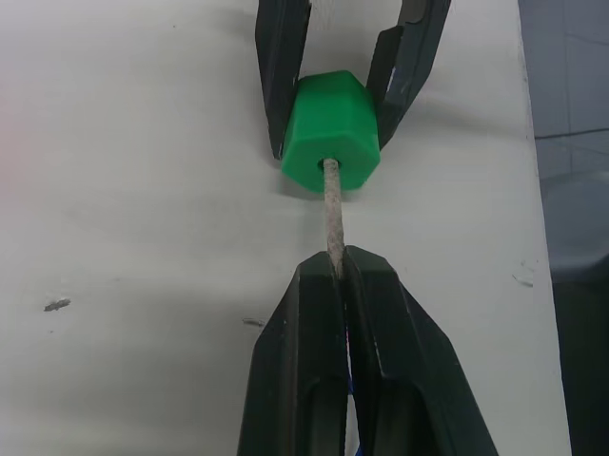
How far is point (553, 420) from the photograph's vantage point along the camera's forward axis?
0.383 ft

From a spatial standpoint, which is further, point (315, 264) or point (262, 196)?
point (262, 196)

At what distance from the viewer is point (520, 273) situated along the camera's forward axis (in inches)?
5.38

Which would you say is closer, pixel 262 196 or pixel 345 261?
pixel 345 261

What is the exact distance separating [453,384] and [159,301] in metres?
0.09

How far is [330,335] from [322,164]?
7.2 centimetres

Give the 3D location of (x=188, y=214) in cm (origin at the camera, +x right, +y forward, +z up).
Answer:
(-4.1, 13.3, 0.5)

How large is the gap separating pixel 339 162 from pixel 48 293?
0.10 m

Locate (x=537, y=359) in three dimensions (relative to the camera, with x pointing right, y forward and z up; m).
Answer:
(0.078, 0.124, -0.044)

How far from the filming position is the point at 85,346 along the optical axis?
0.11m

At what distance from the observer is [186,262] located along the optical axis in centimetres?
12.6

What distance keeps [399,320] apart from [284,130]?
82mm

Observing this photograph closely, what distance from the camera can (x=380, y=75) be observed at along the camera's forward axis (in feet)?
0.41

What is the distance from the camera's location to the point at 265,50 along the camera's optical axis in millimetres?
117

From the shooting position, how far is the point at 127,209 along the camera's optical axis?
0.432ft

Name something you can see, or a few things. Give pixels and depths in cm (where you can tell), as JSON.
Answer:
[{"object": "lace", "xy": [331, 214]}, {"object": "green block", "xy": [329, 134], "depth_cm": 11.1}]

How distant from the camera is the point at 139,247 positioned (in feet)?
0.42
